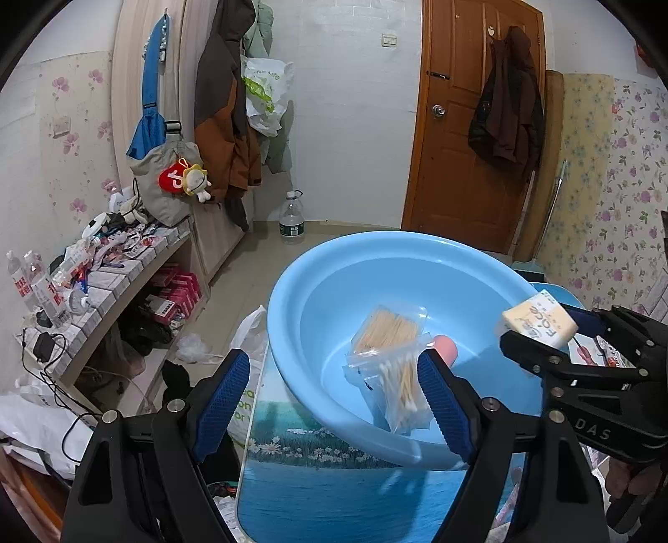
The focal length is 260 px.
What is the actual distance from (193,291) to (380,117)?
1.351m

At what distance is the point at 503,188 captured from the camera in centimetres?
136.7

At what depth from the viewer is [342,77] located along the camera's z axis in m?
1.107

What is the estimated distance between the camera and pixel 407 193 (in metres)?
1.499

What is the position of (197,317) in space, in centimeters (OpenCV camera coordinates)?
(-61.0, 15.6, 103.8)

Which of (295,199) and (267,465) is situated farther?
(295,199)

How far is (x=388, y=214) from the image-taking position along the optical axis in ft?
5.314

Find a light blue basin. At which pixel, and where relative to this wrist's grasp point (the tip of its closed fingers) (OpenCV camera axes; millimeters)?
[317,293], offset (-14, -25, 111)

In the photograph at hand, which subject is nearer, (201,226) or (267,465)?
(267,465)

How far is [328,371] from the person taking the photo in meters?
0.239

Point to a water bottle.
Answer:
[291,224]

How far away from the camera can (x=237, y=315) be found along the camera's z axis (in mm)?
1080

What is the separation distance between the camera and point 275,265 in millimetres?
1400

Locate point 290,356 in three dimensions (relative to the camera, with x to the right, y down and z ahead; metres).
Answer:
(-0.025, 0.043, 0.144)

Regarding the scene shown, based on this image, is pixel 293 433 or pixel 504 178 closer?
pixel 293 433

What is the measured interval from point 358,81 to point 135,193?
1.265m

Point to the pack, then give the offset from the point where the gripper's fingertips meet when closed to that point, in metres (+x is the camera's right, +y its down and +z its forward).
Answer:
(539,320), offset (0.143, -0.009, 0.004)

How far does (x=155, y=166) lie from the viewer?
656 mm

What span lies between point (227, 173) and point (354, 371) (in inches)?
35.50

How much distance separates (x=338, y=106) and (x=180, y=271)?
1.218m

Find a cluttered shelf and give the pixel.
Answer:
(105, 259)
